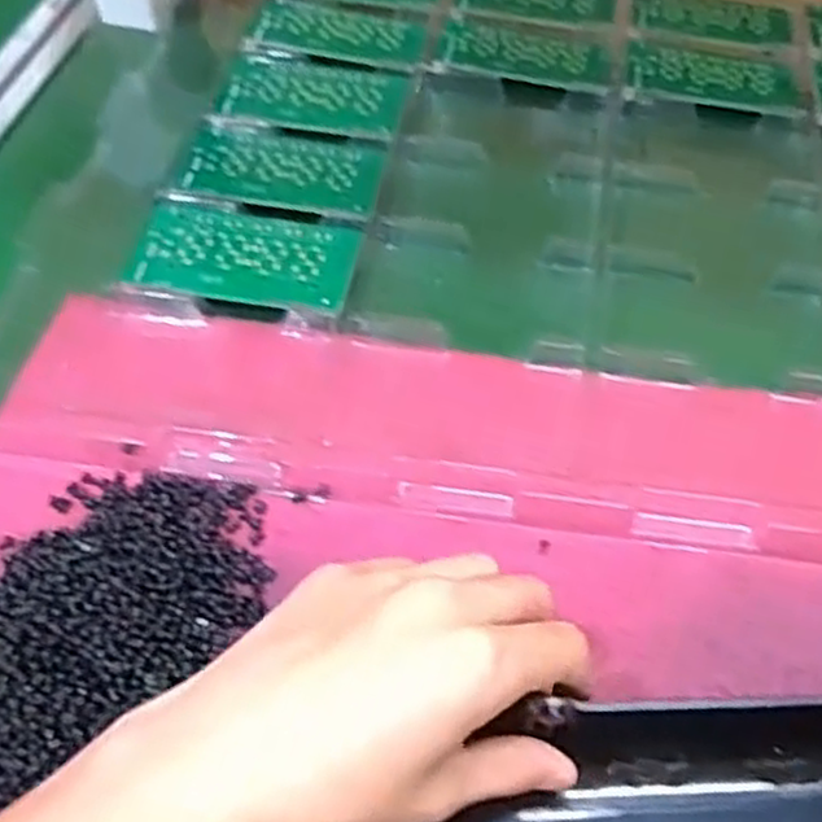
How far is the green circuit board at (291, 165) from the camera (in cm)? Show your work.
Edge pixels: (183, 157), (380, 185)
True size ≈ 10.9 cm
Apparent size = √((380 - 183)² + (185 - 157)²) = 199 px
Focal length ≈ 930 px
Distance = focal length × true size / apparent size = 930 × 10.9 / 199 = 50.9 cm
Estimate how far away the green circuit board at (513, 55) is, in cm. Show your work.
Edge pixels: (439, 41), (610, 67)
True size ≈ 10.9 cm
Apparent size = √((610 - 439)² + (67 - 41)²) = 173 px
Distance = focal length × true size / apparent size = 930 × 10.9 / 173 = 58.6 cm
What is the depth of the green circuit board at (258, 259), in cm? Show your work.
Edge pixels: (136, 243), (353, 277)
True size ≈ 11.0 cm
Apparent size = √((353 - 136)² + (277 - 243)²) = 220 px
Distance = focal length × true size / apparent size = 930 × 11.0 / 220 = 46.5 cm
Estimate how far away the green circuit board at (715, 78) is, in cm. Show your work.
Edge pixels: (626, 64), (801, 93)
True size ≈ 11.2 cm
Apparent size = √((801 - 626)² + (93 - 64)²) = 177 px
Distance = focal length × true size / apparent size = 930 × 11.2 / 177 = 58.8 cm
